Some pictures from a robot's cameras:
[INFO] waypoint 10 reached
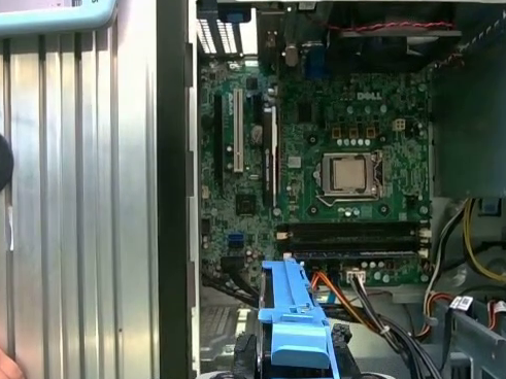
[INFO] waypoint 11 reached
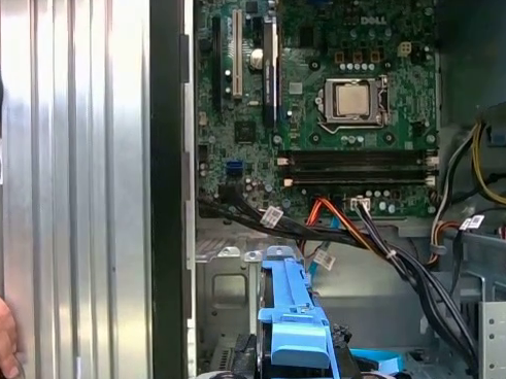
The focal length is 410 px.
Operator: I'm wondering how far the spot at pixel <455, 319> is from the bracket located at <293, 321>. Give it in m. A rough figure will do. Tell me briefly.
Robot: 0.24 m
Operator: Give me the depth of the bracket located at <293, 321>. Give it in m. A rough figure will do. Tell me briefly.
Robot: I'd say 0.14 m.
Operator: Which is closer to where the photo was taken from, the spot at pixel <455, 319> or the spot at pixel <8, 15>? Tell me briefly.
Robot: Looks like the spot at pixel <455, 319>.
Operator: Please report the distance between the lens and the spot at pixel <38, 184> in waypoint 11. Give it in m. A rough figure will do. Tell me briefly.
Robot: Approximately 0.44 m.
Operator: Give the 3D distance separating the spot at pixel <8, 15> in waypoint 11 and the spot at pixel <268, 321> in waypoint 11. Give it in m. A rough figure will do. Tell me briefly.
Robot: I'd say 0.46 m.
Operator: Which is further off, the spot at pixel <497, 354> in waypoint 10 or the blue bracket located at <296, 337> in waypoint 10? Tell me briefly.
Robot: The spot at pixel <497, 354> in waypoint 10 is the farther one.
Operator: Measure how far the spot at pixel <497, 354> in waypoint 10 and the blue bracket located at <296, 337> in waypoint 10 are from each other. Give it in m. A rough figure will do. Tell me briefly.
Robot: Somewhere around 0.26 m.
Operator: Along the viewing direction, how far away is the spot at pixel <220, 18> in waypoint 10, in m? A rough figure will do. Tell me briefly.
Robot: Roughly 0.31 m from the viewpoint.
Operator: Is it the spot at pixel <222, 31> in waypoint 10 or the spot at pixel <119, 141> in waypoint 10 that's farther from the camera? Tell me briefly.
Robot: The spot at pixel <119, 141> in waypoint 10 is more distant.
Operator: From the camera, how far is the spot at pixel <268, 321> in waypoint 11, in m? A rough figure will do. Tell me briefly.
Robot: It's about 0.14 m away.
